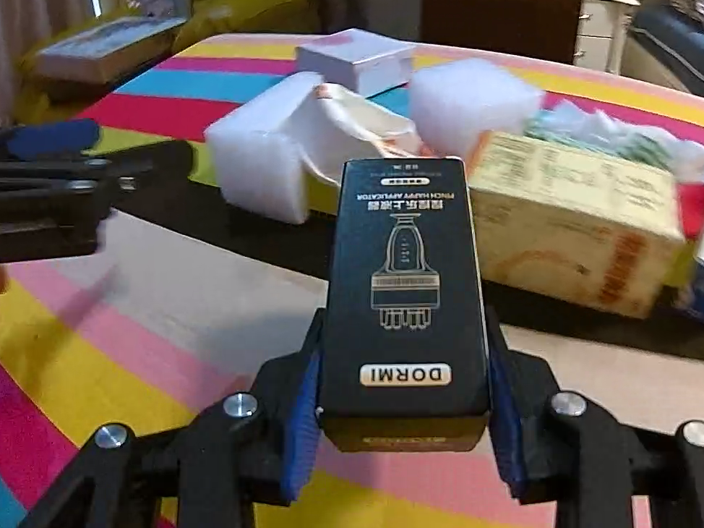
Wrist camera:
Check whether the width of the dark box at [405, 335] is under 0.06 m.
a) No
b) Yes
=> b)
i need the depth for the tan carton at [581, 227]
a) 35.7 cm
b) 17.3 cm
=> b)
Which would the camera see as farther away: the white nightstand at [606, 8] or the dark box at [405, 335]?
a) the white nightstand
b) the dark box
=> a)
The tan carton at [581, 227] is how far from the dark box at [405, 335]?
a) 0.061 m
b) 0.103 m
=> b)
